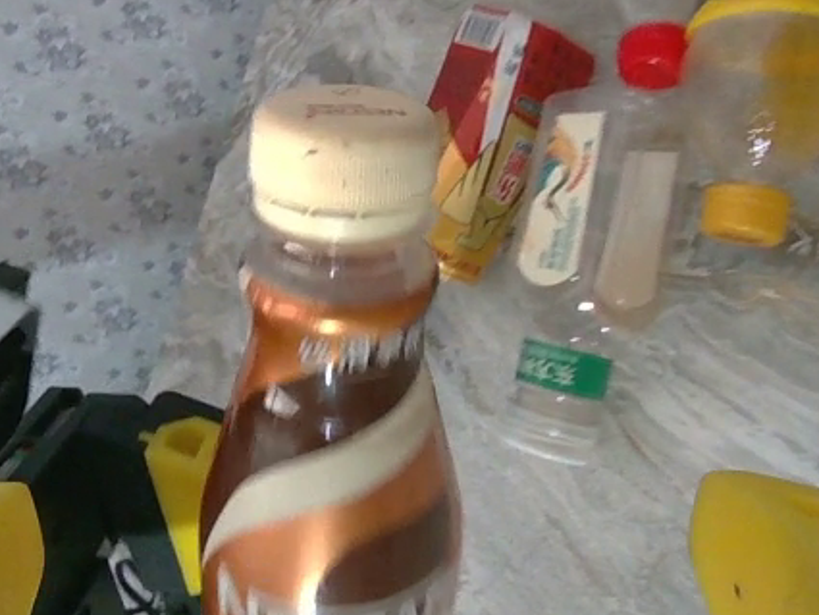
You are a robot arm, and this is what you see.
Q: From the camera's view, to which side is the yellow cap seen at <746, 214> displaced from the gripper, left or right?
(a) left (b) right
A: (b) right
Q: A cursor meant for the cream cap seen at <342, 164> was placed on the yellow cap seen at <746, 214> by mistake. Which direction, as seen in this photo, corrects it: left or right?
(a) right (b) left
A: (b) left
